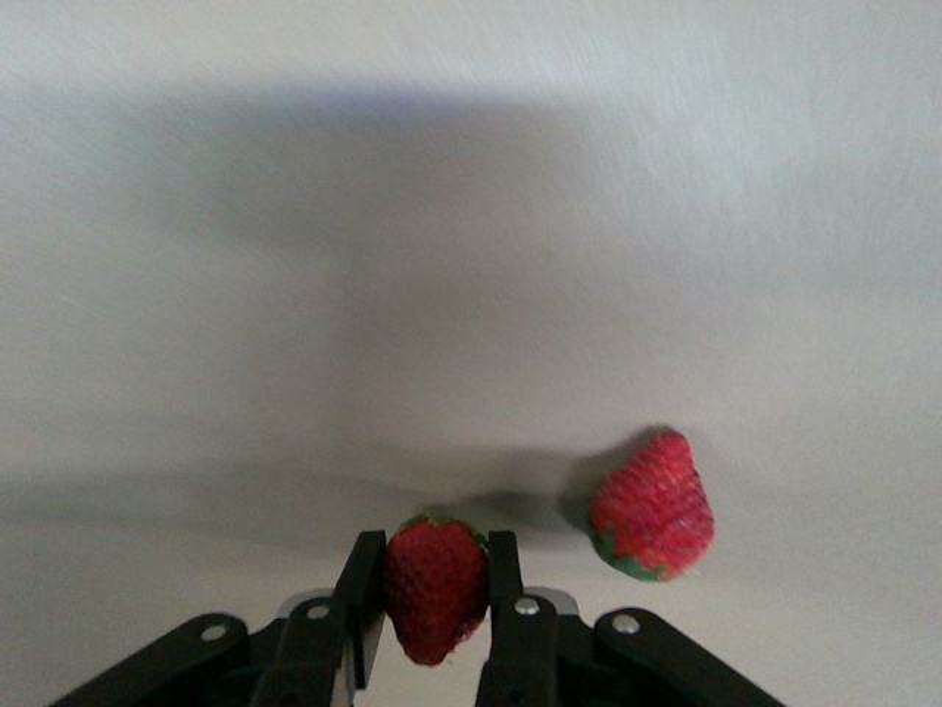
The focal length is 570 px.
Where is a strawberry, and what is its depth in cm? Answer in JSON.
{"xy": [649, 516], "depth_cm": 14.1}
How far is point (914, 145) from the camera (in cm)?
12.9
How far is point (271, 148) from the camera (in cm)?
13.6
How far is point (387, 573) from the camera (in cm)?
14.1
